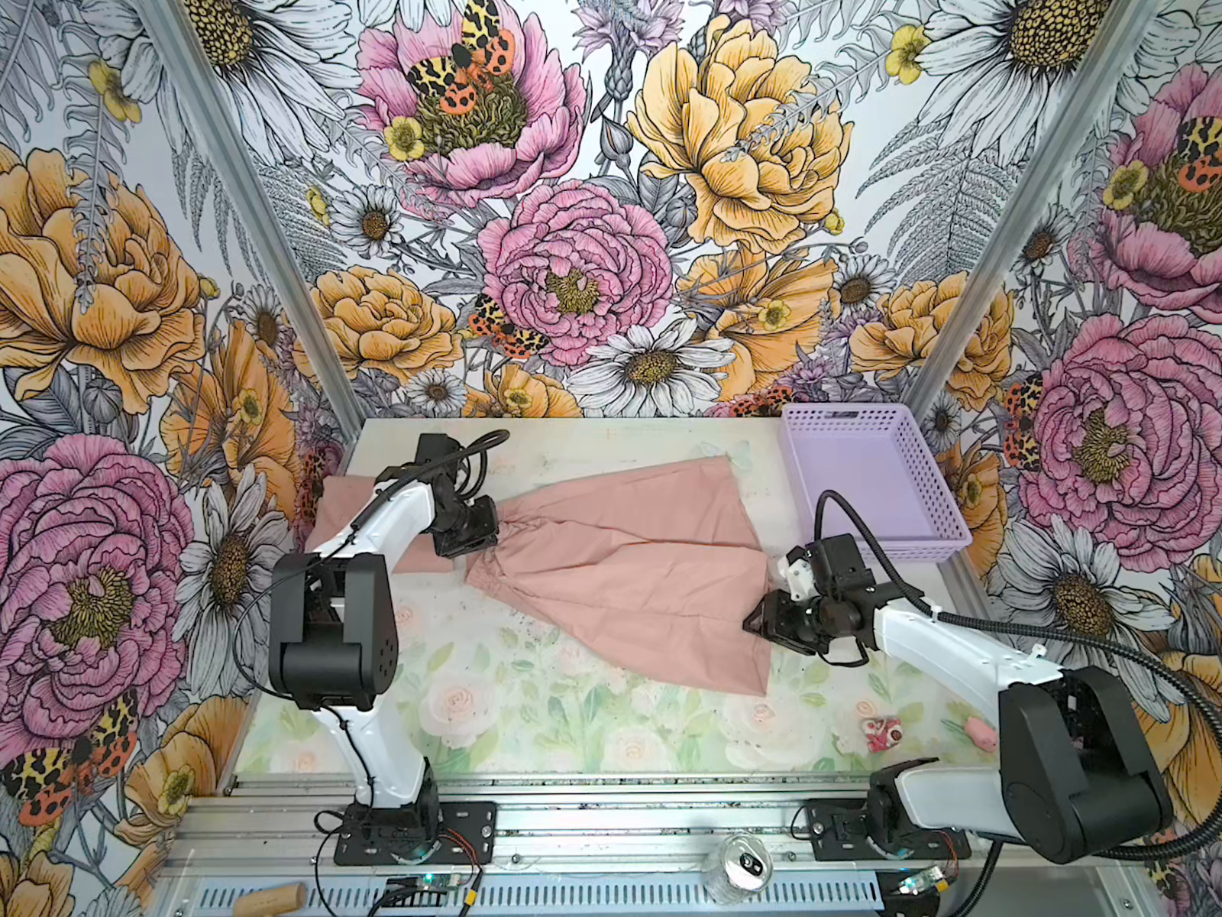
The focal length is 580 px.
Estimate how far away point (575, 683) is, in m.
0.887
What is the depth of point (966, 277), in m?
1.028
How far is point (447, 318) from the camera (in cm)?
108.6
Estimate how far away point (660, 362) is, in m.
1.167
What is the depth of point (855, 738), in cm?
83.9
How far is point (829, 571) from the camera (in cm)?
74.4
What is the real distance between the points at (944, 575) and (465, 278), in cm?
98.9
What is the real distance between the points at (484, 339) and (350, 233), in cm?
28.2
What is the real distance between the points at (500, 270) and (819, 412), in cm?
67.2
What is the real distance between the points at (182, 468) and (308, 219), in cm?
44.5
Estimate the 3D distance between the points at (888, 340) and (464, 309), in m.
0.813
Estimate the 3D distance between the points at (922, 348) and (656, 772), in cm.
92.8
